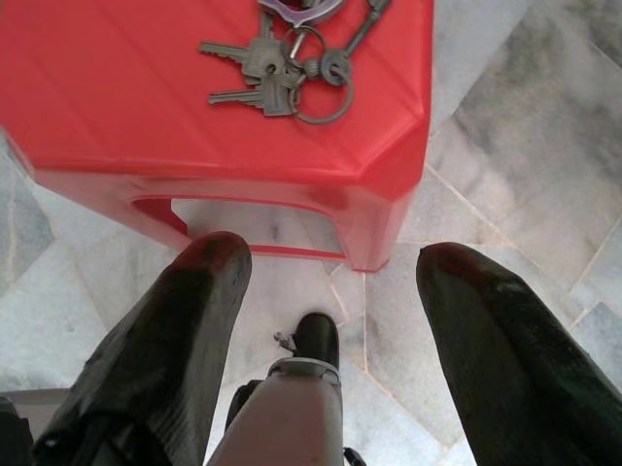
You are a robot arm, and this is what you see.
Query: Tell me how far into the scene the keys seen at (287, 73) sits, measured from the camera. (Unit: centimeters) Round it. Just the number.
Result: 21
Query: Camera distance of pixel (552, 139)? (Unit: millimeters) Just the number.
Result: 635
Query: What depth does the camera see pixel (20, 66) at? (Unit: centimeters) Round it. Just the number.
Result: 23
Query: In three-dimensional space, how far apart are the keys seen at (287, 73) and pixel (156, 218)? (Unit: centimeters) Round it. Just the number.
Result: 22
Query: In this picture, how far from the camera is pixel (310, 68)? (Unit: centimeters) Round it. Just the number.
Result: 20
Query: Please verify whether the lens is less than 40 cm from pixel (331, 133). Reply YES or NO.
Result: YES.
